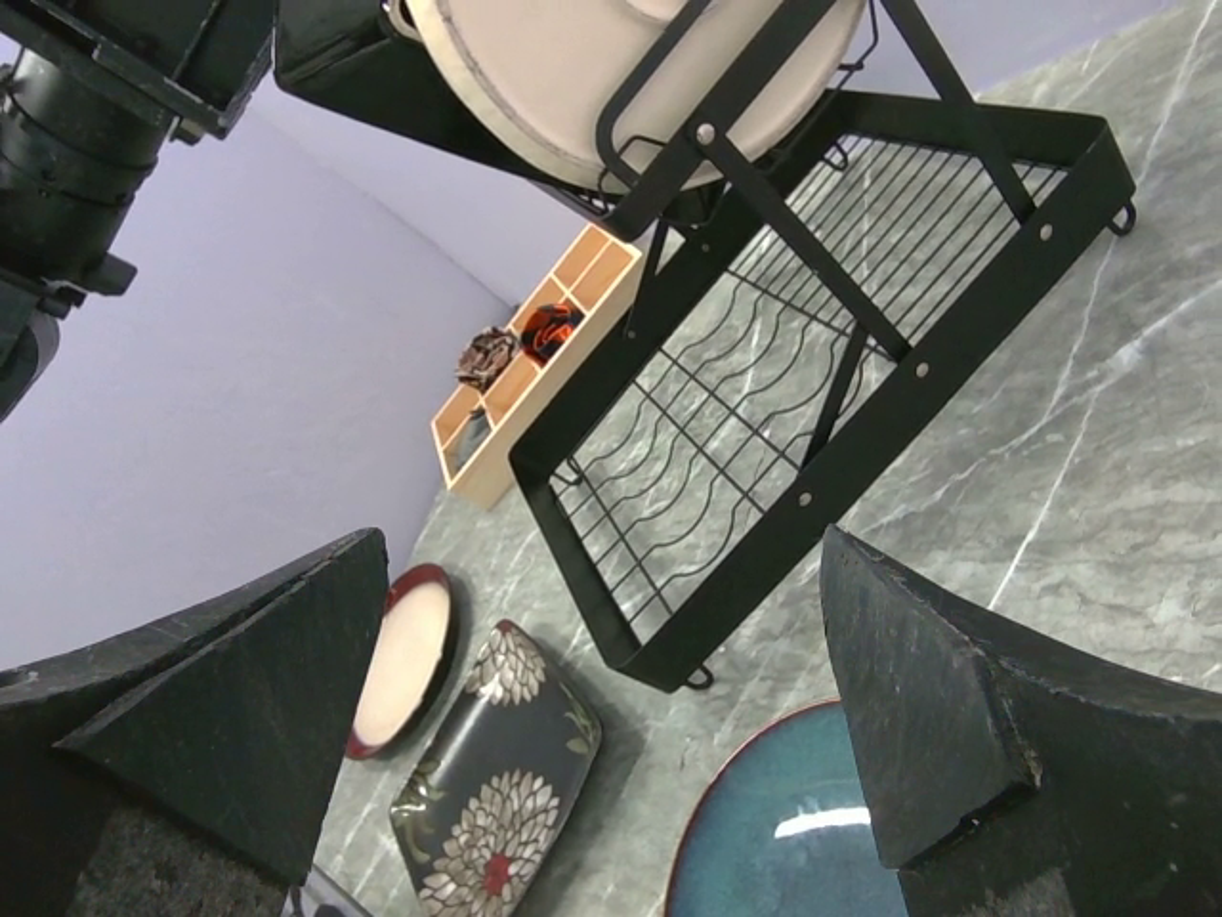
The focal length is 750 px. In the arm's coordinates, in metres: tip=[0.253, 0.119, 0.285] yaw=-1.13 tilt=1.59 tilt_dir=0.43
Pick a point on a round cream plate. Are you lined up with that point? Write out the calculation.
Round cream plate: at (537, 67)
Going straight down, the gripper lands at: (1110, 833)
Offset right in the picture ≈ -0.019 m
Offset up in the picture ≈ 0.225 m
Picture right, in the arm's axes = (cos(yaw), sin(yaw)) = (cos(-1.13), sin(-1.13)) = (0.427, -0.904)
Picture up, in the arm's axes = (-sin(yaw), cos(yaw)) = (0.904, 0.427)
Move = offset right * picture right + offset up * picture up = -0.019 * (0.427, -0.904) + 0.225 * (0.904, 0.427) = (0.195, 0.113) m
Goal = tip + move = (0.253, 0.119) + (0.195, 0.113) = (0.448, 0.232) m
Length of the move = sqrt(0.195^2 + 0.113^2) = 0.225 m
Lined up (within 0.02 m)? 0.225 >= 0.02, so no
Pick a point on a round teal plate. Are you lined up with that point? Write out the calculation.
Round teal plate: at (778, 841)
Going straight down, the gripper lands at: (1110, 833)
Offset right in the picture ≈ -0.146 m
Offset up in the picture ≈ 0.018 m
Picture right, in the arm's axes = (cos(yaw), sin(yaw)) = (cos(-1.13), sin(-1.13)) = (0.427, -0.904)
Picture up, in the arm's axes = (-sin(yaw), cos(yaw)) = (0.904, 0.427)
Move = offset right * picture right + offset up * picture up = -0.146 * (0.427, -0.904) + 0.018 * (0.904, 0.427) = (-0.046, 0.140) m
Goal = tip + move = (0.253, 0.119) + (-0.046, 0.140) = (0.207, 0.259) m
Length of the move = sqrt((-0.046)^2 + 0.140^2) = 0.147 m
Lined up (within 0.02 m)? 0.147 >= 0.02, so no
